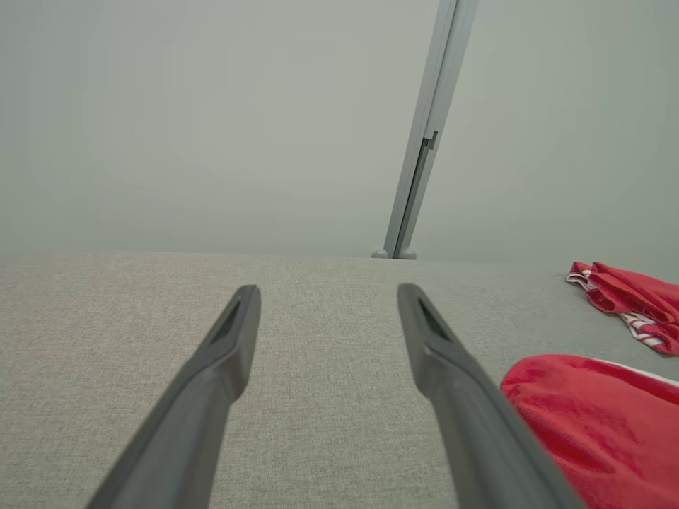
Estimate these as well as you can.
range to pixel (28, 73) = 20.4 in.
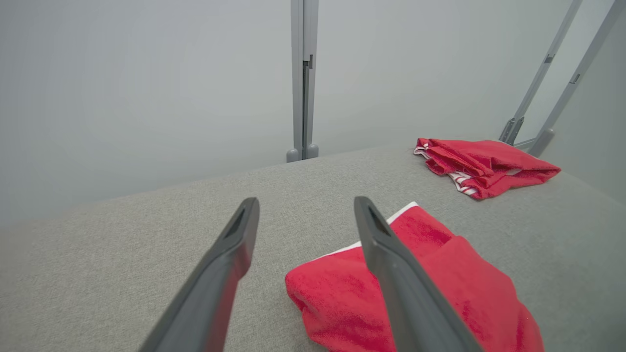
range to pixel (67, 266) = 10.5 in.
